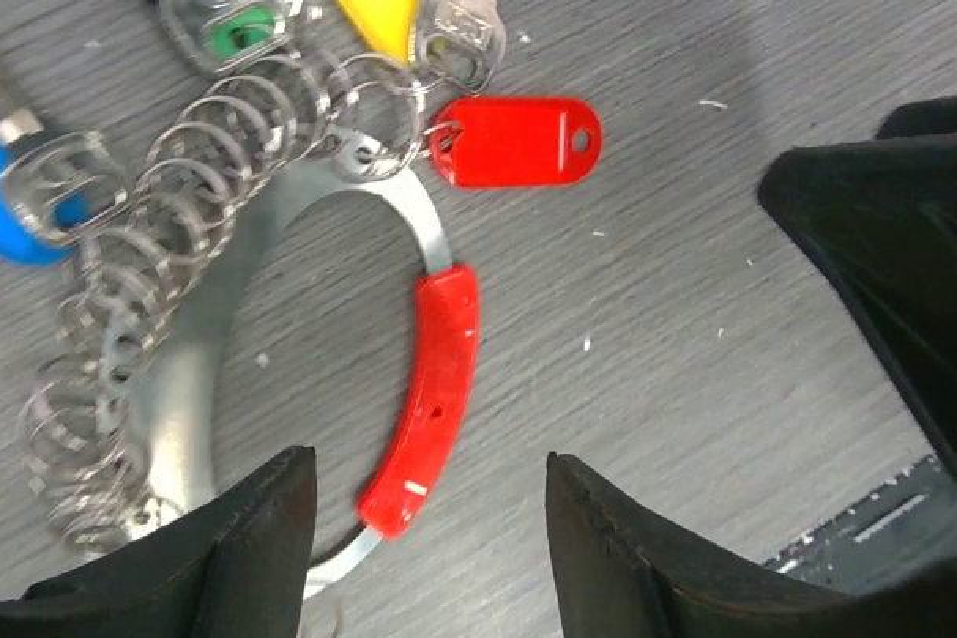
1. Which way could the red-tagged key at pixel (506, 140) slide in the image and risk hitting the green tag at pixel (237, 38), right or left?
left
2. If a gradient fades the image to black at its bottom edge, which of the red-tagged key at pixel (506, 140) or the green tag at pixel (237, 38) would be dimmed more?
the red-tagged key
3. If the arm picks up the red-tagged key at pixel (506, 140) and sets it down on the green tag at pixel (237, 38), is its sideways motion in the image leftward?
yes
